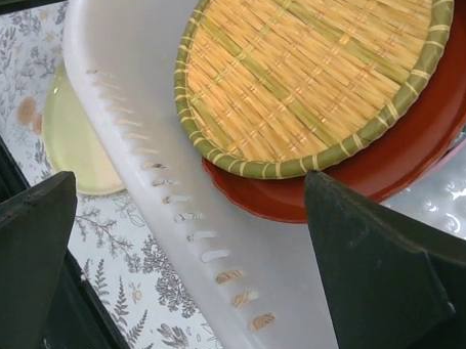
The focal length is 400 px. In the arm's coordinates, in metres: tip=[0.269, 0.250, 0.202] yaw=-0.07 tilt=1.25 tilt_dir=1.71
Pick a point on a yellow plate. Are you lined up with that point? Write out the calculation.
Yellow plate: pixel (74, 148)
Where the gripper would land if lowered vertically: (273, 204)
Offset right in the picture ≈ -0.272 m
Offset up in the picture ≈ 0.092 m
Picture right, in the arm's axes = (cos(yaw), sin(yaw)) = (cos(-0.07), sin(-0.07)) = (0.998, -0.070)
Picture up, in the arm's axes = (-sin(yaw), cos(yaw)) = (0.070, 0.998)
Move = offset right · picture right + offset up · picture up = -0.272 · (0.998, -0.070) + 0.092 · (0.070, 0.998) = (-0.265, 0.111) m
Target = tip + move = (0.269, 0.250) + (-0.265, 0.111) = (0.004, 0.361) m
Distance to move = √((-0.265)² + 0.111²) = 0.287 m
Lined up (within 0.02 m)? 0.287 ≥ 0.02, so no
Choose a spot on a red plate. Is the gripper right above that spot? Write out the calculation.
Red plate: pixel (383, 169)
Where the gripper would land if lowered vertically: (273, 204)
Offset right in the picture ≈ 0.056 m
Offset up in the picture ≈ 0.013 m
Picture right, in the arm's axes = (cos(yaw), sin(yaw)) = (cos(-0.07), sin(-0.07)) = (0.998, -0.070)
Picture up, in the arm's axes = (-sin(yaw), cos(yaw)) = (0.070, 0.998)
Move = offset right · picture right + offset up · picture up = 0.056 · (0.998, -0.070) + 0.013 · (0.070, 0.998) = (0.057, 0.009) m
Target = tip + move = (0.269, 0.250) + (0.057, 0.009) = (0.326, 0.259) m
Distance to move = √(0.057² + 0.009²) = 0.058 m
Lined up (within 0.02 m)? 0.058 ≥ 0.02, so no
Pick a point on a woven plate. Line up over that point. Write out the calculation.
Woven plate: pixel (314, 38)
Where the gripper would land if lowered vertically: (273, 204)
Offset right in the picture ≈ 0.028 m
Offset up in the picture ≈ 0.098 m
Picture right, in the arm's axes = (cos(yaw), sin(yaw)) = (cos(-0.07), sin(-0.07)) = (0.998, -0.070)
Picture up, in the arm's axes = (-sin(yaw), cos(yaw)) = (0.070, 0.998)
Move = offset right · picture right + offset up · picture up = 0.028 · (0.998, -0.070) + 0.098 · (0.070, 0.998) = (0.035, 0.096) m
Target = tip + move = (0.269, 0.250) + (0.035, 0.096) = (0.304, 0.346) m
Distance to move = √(0.035² + 0.096²) = 0.102 m
Lined up already (within 0.02 m)? 0.102 ≥ 0.02, so no
